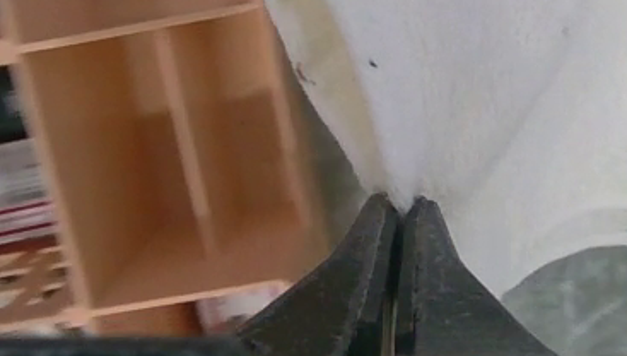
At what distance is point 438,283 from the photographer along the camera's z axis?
9.6 centimetres

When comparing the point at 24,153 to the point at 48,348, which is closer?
the point at 48,348

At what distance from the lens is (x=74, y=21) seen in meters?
0.24

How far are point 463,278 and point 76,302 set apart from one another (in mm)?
177

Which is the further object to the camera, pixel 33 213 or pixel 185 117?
pixel 33 213

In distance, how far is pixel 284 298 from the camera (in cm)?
9.5

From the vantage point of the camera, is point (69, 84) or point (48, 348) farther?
point (69, 84)

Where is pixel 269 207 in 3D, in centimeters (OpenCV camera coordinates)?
(-1.6, 1.1, 29.8)

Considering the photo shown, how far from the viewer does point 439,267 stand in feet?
0.33

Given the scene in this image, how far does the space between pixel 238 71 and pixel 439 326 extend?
22.1 cm

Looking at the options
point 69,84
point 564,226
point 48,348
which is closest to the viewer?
point 48,348

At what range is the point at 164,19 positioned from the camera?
0.777ft

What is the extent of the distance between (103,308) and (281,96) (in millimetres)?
90

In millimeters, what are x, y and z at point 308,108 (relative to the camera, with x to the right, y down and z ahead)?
(-1, -28, 304)

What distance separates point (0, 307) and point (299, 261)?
97 mm

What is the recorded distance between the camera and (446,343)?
0.08 metres

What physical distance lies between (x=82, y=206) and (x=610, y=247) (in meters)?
0.21

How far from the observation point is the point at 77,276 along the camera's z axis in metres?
0.23

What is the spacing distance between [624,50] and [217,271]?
0.15 meters

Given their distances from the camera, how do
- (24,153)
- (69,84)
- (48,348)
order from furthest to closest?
(24,153), (69,84), (48,348)

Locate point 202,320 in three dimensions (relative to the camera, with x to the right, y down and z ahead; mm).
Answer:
(-40, 54, 297)

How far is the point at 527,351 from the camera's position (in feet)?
0.24

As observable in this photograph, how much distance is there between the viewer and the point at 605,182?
26.7 centimetres
